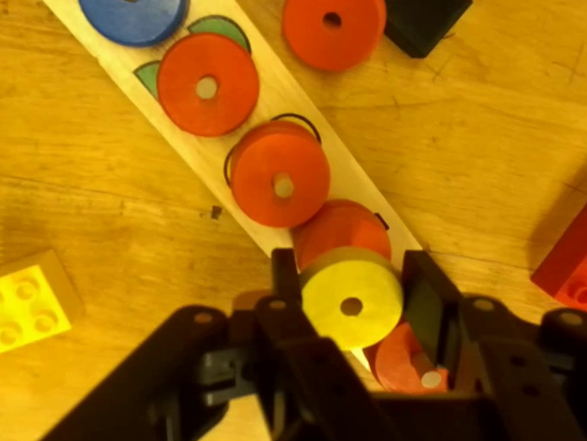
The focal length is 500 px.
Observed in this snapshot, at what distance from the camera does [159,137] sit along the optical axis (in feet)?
0.664

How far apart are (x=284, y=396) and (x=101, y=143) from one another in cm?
14.3

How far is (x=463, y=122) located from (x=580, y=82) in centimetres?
5.0

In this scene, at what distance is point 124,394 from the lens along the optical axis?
0.091 m

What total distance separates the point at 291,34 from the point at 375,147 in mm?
60

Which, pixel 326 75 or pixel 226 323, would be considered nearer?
pixel 226 323

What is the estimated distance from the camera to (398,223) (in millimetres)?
217

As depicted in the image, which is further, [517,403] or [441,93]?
[441,93]

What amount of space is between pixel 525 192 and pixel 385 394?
160mm

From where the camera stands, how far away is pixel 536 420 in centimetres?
8.2

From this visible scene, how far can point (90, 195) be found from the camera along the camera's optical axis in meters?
0.207

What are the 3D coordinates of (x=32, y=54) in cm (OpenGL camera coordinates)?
(-10.1, 6.4, -18.7)

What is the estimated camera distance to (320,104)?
0.206 metres

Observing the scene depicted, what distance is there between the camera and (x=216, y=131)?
0.597ft

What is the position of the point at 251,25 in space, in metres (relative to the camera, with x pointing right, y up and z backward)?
(-0.016, 0.072, -0.184)

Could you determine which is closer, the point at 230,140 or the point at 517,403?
the point at 517,403

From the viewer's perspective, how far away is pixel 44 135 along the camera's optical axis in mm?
197
